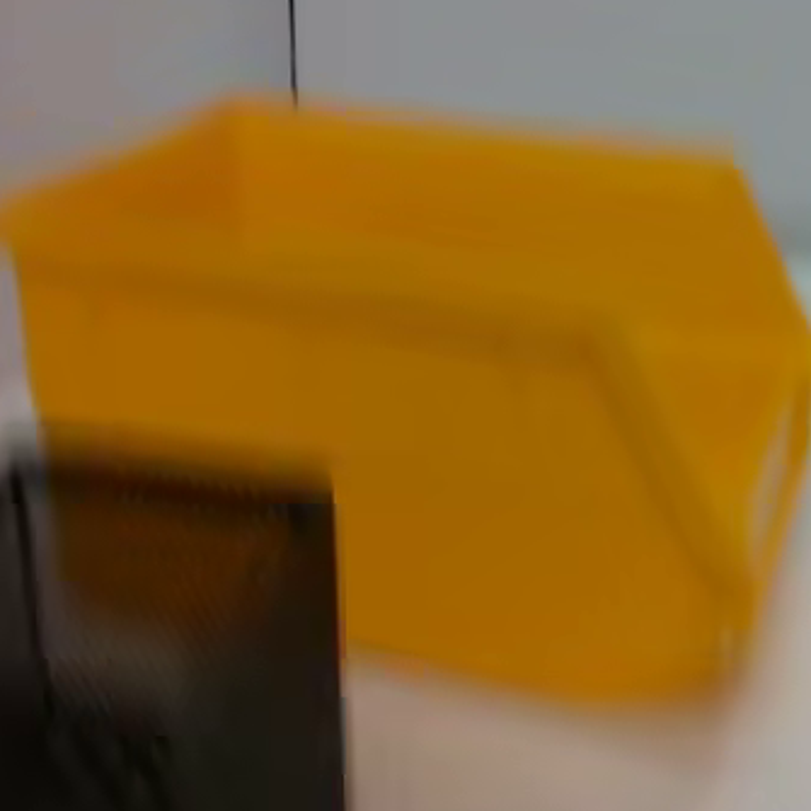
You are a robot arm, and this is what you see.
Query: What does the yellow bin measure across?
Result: 26.0 cm
